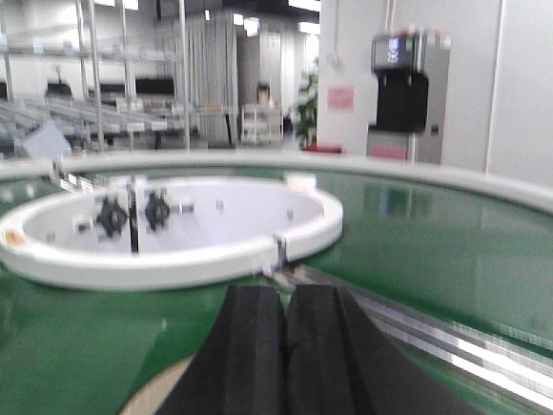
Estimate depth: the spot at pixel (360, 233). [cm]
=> Approx. 90.1 centimetres
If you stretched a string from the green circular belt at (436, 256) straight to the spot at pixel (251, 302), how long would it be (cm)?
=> Approx. 72.7 centimetres
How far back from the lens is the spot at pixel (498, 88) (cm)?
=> Approx. 301.0 centimetres
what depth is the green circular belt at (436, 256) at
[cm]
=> Approx. 77.9 centimetres
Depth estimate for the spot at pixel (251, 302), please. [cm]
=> Approx. 10.6 centimetres
